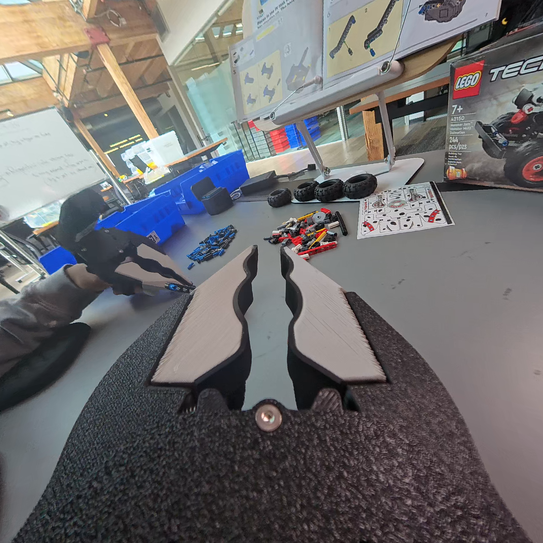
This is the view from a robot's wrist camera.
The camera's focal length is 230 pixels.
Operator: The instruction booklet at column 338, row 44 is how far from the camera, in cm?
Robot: 32.1 centimetres
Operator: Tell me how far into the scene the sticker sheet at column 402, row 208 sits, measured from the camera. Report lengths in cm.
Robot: 32.3 centimetres
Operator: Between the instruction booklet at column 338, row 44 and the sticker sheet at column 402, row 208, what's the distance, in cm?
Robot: 24.9 centimetres
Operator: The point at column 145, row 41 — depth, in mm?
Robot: 4943 millimetres
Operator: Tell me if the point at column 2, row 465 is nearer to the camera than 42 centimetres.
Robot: Yes
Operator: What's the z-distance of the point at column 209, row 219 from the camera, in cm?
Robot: 64.1 centimetres
